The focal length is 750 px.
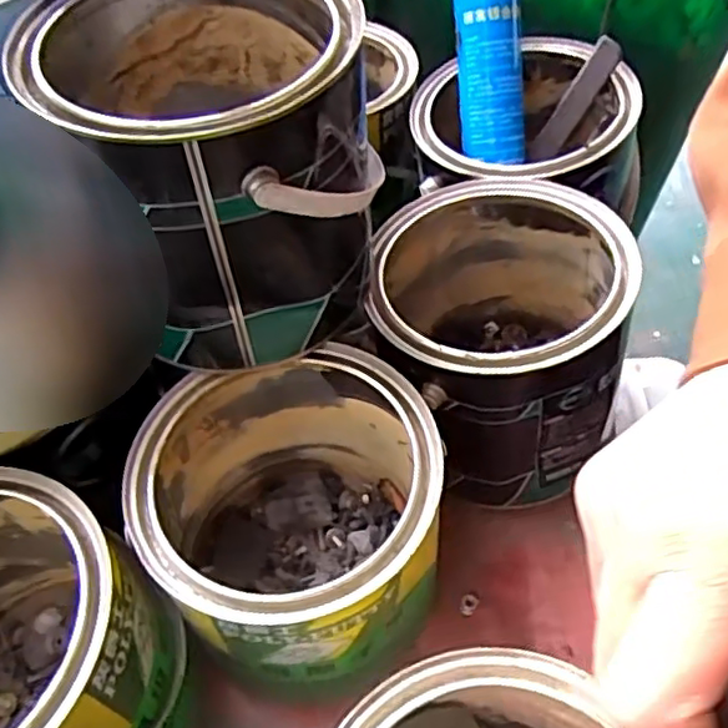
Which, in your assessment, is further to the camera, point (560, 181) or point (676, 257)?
point (676, 257)

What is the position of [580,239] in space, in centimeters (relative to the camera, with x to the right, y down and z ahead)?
(14.3, -8.2, 49.4)

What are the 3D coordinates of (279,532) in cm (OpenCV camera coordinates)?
(-5.8, 11.5, 51.1)

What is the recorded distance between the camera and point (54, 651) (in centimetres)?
46.6

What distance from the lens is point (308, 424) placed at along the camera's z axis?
1.627ft

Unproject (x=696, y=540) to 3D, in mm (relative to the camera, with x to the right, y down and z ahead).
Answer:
(85, 45, 192)

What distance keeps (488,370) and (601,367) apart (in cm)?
6.8

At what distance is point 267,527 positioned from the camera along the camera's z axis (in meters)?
0.51

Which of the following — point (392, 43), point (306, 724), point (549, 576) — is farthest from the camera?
point (392, 43)

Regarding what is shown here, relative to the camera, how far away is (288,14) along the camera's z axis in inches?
15.77

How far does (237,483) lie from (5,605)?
0.16 metres

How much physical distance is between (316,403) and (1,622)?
24.2 centimetres

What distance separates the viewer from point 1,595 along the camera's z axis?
18.81 inches

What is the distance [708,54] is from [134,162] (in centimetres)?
63.4

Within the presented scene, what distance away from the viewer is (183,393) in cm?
40.8

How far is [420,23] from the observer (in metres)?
0.77

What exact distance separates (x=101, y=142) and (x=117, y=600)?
205 mm

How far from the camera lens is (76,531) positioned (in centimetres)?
36.4

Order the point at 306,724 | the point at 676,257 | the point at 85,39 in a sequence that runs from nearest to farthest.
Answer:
the point at 85,39 → the point at 306,724 → the point at 676,257

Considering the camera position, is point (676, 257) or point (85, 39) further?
point (676, 257)

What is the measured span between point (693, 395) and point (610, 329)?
6.40 inches

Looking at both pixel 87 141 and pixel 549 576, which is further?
pixel 549 576

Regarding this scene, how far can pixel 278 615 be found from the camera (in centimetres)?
33.6
